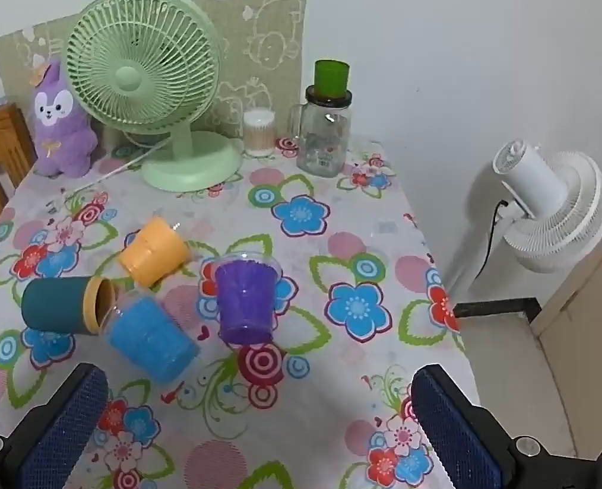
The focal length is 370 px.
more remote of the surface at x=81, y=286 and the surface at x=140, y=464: The surface at x=81, y=286.
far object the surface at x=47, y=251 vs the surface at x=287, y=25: The surface at x=287, y=25.
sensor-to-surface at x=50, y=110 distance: 19.7 inches.
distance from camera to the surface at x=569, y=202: 23.9 inches.
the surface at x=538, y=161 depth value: 23.6 inches.
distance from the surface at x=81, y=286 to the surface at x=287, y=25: 20.5 inches.
